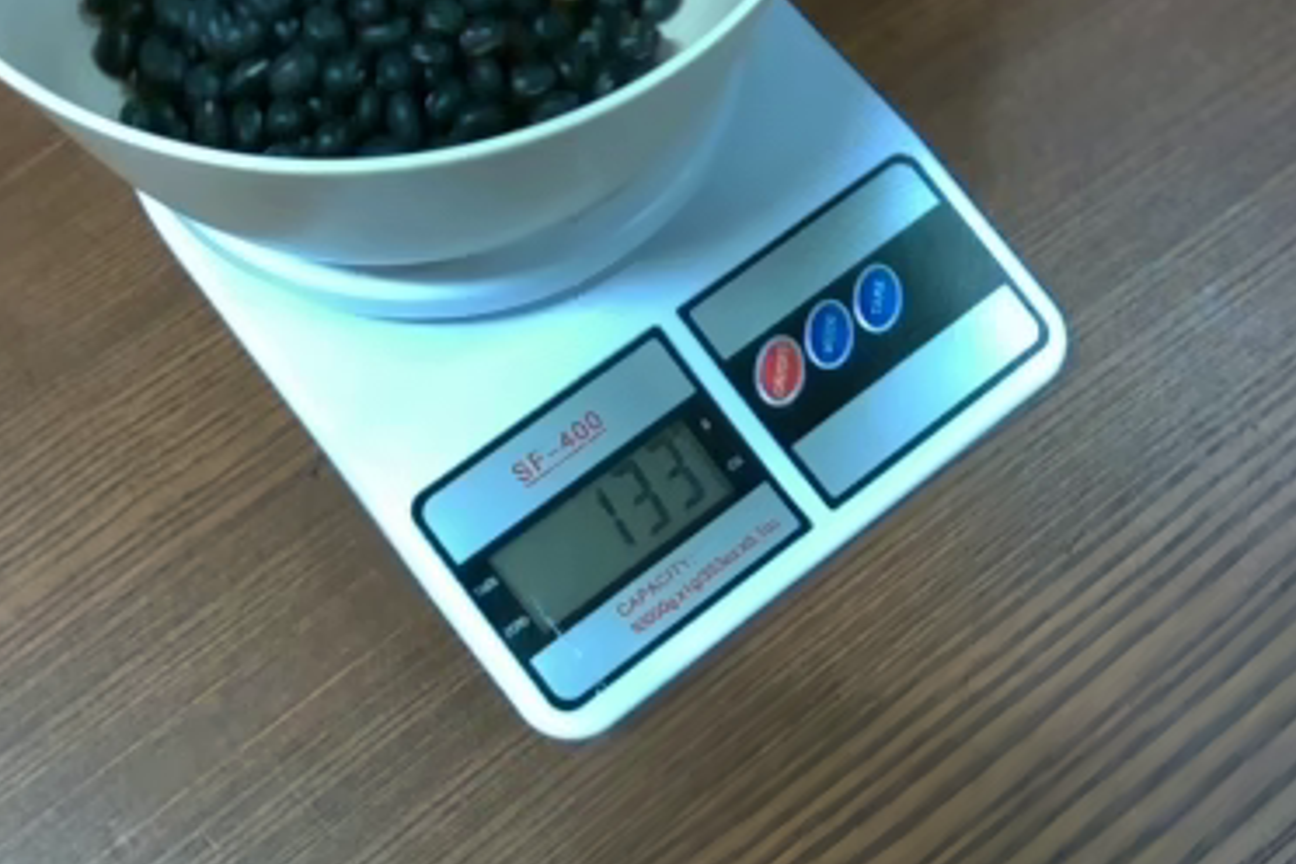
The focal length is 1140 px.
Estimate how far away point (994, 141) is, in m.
0.287
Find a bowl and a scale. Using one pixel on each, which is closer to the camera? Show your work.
Bowl: pixel (419, 207), depth ~ 18.2 cm
Scale: pixel (628, 409), depth ~ 24.4 cm
Compare the depths: 18.2 < 24.4
Answer: bowl
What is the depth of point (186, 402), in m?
0.266
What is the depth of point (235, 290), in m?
0.249
